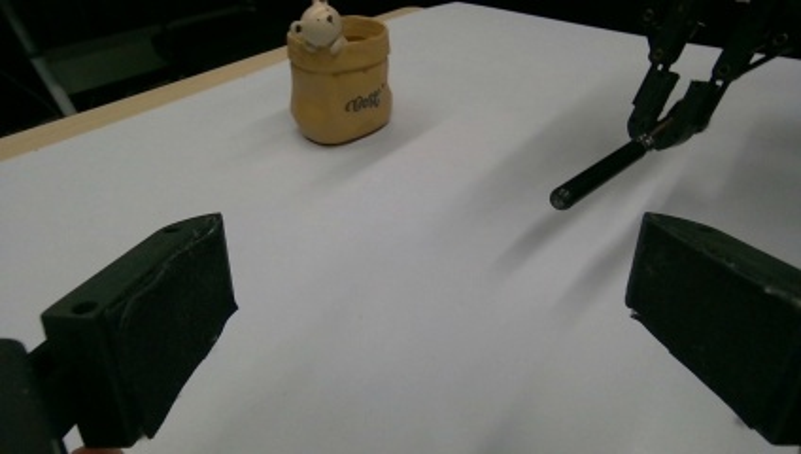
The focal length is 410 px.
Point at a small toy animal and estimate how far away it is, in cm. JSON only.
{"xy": [318, 27], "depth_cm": 26.9}
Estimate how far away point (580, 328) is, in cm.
20.2
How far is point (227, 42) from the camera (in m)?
1.275
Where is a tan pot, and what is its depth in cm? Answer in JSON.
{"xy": [340, 84], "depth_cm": 30.3}
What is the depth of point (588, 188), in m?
0.204
